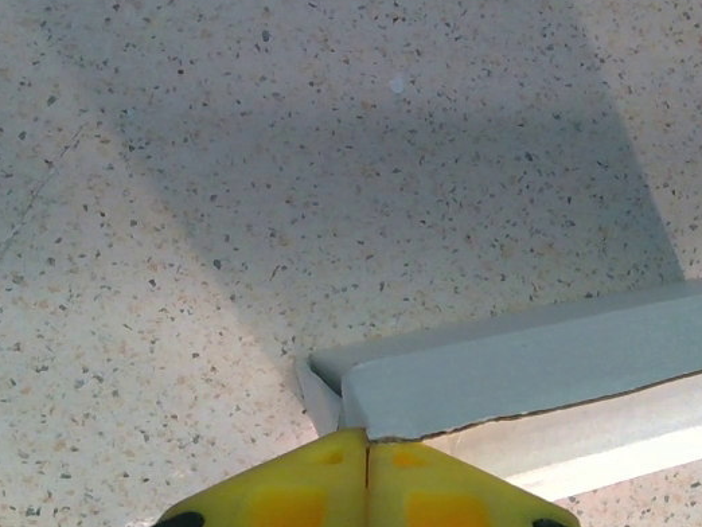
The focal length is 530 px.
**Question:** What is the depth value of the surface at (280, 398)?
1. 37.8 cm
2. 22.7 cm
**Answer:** 2

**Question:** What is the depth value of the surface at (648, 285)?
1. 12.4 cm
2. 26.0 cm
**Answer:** 2

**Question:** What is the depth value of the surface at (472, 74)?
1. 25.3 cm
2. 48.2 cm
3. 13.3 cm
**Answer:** 1

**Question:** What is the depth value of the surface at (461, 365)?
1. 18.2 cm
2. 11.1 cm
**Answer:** 2

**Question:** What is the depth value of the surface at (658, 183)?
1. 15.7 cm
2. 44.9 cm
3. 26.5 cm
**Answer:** 3

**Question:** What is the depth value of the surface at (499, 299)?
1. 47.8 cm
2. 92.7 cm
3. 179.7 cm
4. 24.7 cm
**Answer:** 4

